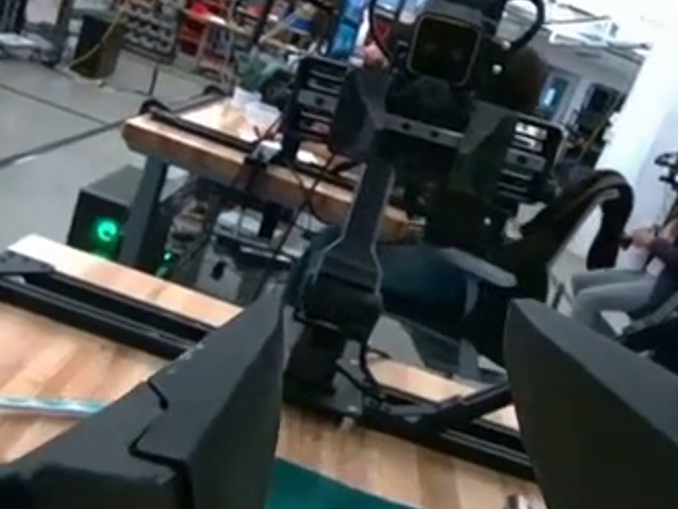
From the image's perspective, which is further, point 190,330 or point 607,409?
point 190,330

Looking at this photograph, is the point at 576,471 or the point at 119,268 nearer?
the point at 576,471

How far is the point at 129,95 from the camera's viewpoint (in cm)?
568.6

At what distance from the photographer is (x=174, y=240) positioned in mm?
2565

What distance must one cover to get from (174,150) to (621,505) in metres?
1.738

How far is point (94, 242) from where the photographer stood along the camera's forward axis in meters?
2.182

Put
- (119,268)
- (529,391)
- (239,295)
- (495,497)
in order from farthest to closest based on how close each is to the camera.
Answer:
(239,295), (119,268), (495,497), (529,391)

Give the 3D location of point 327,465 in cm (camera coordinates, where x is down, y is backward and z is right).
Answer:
(20.4, -65.5, -1.1)

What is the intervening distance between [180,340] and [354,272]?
21.5cm

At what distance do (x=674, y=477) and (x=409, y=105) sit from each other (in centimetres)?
40.9

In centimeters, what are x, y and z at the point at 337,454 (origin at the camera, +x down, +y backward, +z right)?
(20.1, -67.8, -0.1)

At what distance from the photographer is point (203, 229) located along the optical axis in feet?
8.693

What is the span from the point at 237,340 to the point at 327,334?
637 millimetres

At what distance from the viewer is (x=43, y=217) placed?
3.098m

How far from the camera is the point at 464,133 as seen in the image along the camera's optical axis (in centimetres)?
43.6

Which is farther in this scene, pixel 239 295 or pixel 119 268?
pixel 239 295

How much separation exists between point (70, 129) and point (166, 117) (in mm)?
2976

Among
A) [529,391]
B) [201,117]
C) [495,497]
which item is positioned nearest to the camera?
[529,391]

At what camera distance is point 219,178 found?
5.678ft

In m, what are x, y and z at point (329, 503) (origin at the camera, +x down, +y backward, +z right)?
(0.214, -0.582, -0.008)

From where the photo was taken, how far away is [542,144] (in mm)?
456

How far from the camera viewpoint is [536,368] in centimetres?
9.3

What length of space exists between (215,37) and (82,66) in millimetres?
1164
